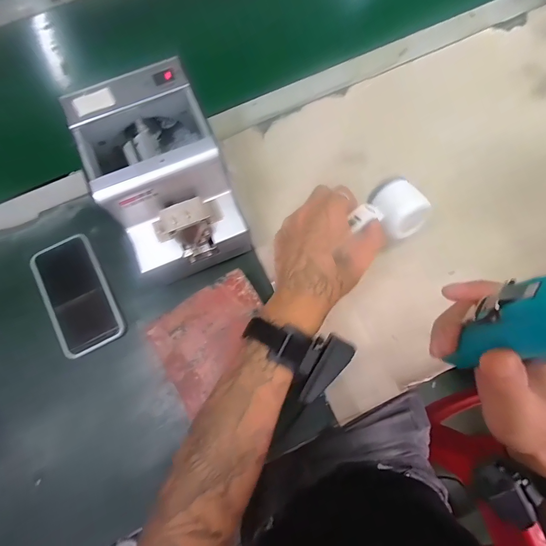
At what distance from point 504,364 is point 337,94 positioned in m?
0.425

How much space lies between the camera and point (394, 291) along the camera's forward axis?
1.404 ft

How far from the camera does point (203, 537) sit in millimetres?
261

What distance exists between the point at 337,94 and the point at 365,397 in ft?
1.352

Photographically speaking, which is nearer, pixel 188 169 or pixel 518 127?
pixel 188 169

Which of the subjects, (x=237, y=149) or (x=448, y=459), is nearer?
(x=237, y=149)

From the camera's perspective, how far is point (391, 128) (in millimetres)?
491

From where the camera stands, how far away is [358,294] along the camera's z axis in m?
0.425

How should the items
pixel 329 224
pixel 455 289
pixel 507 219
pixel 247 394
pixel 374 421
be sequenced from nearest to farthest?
pixel 455 289, pixel 247 394, pixel 329 224, pixel 507 219, pixel 374 421

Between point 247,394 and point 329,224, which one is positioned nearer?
point 247,394

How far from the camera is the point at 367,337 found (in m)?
0.418

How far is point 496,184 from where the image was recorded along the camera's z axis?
48.0 cm

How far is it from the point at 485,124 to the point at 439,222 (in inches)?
6.44

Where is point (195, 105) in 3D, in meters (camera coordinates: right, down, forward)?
(-0.076, -0.164, 0.337)

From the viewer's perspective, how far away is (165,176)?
324 millimetres

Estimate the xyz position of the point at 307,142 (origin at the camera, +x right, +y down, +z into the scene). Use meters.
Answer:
(0.049, -0.185, 0.487)

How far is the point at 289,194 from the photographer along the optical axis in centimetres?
49.2

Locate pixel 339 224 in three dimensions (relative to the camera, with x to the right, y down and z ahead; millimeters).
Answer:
(62, -46, 323)

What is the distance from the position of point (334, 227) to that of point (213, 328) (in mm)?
176

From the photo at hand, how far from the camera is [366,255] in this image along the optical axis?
0.341 metres

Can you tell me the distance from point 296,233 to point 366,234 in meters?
0.075

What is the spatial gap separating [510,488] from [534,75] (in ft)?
1.782

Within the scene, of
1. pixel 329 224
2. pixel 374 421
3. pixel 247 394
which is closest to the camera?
pixel 247 394
